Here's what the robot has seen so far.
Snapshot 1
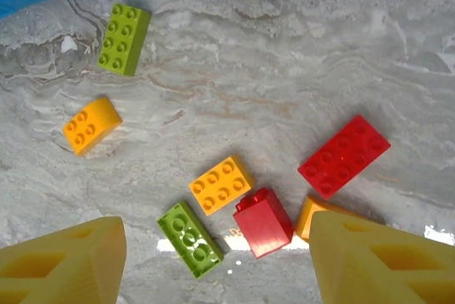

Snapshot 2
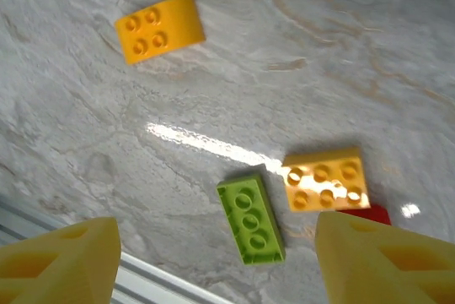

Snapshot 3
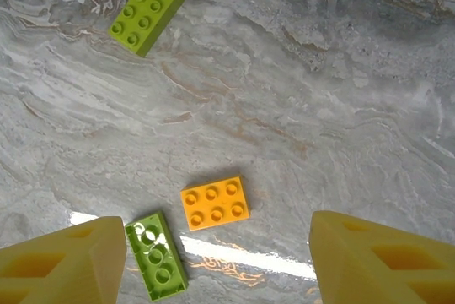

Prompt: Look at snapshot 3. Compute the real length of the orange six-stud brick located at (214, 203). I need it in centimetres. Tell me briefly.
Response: Roughly 4.7 cm at its longest.

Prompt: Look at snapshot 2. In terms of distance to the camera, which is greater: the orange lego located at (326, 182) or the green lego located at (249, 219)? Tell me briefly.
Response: I'd go with the green lego.

